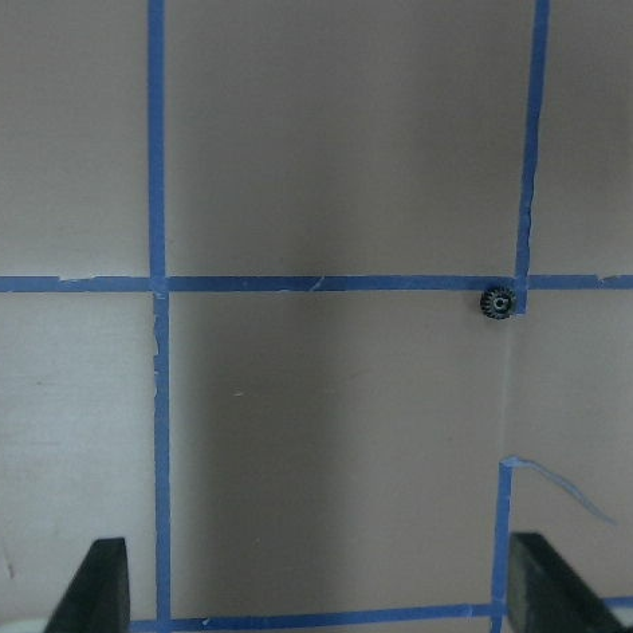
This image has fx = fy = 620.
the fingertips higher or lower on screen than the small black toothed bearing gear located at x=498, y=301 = lower
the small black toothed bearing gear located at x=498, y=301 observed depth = 41.7 cm
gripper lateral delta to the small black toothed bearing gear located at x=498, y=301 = 14.2 cm right
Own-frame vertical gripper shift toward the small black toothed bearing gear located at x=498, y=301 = up
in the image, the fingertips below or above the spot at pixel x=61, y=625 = above
